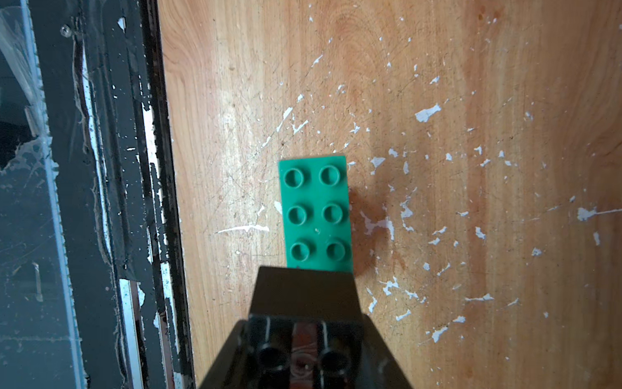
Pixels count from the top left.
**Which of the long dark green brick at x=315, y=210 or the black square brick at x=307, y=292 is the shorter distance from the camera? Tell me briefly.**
The black square brick is nearer.

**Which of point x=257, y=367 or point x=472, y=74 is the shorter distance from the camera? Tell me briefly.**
Point x=257, y=367 is nearer.

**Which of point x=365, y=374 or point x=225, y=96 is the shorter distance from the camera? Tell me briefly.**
Point x=365, y=374 is nearer.

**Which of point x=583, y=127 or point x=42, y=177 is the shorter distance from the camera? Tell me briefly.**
Point x=583, y=127 is nearer.

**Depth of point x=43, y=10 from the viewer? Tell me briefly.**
Roughly 25 cm from the viewpoint.

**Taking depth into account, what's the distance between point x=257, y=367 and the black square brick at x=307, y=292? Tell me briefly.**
About 2 cm.

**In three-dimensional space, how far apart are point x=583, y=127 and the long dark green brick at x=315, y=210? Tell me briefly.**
About 23 cm.

